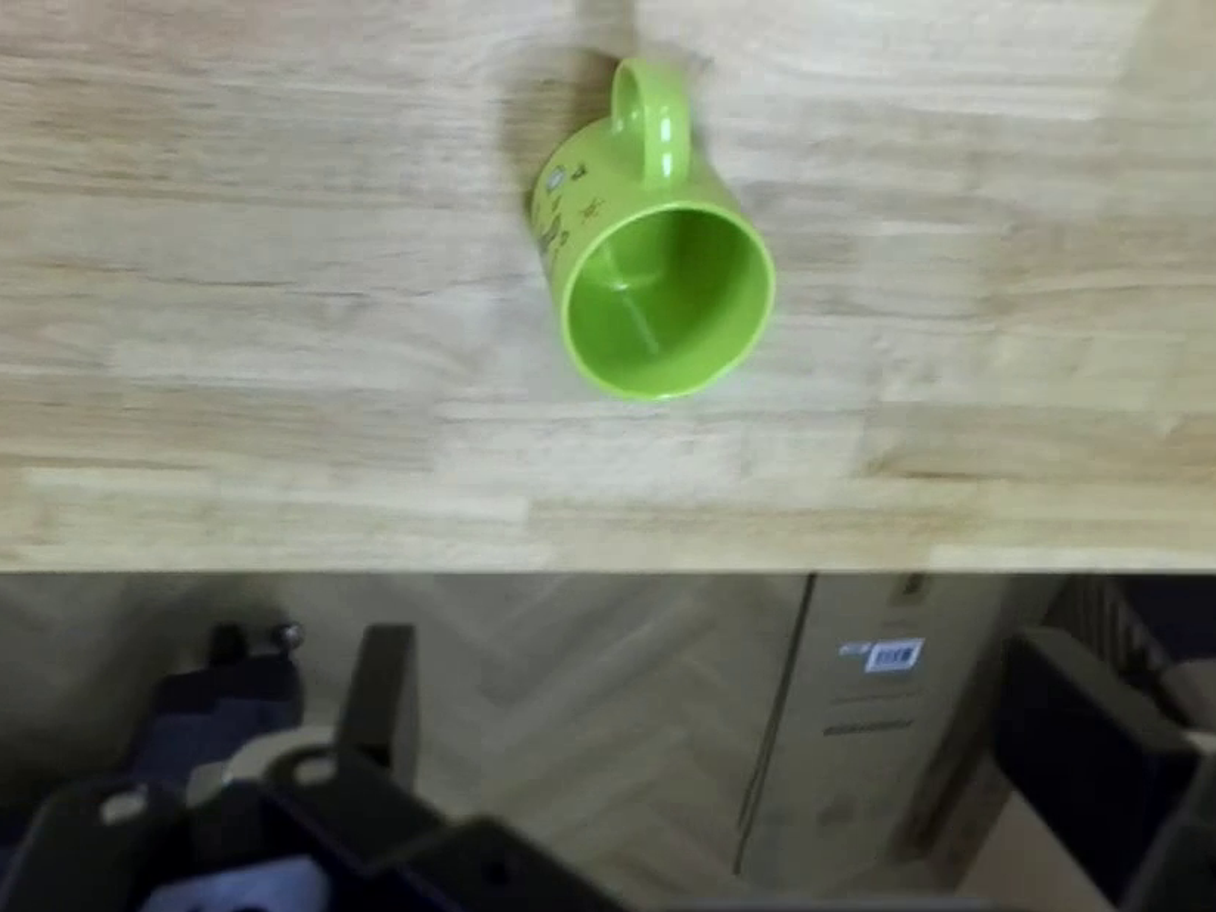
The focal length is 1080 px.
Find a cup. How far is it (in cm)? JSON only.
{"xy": [645, 281], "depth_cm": 50.6}
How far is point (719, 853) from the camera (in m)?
2.11
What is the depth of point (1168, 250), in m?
0.55
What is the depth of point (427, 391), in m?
0.55
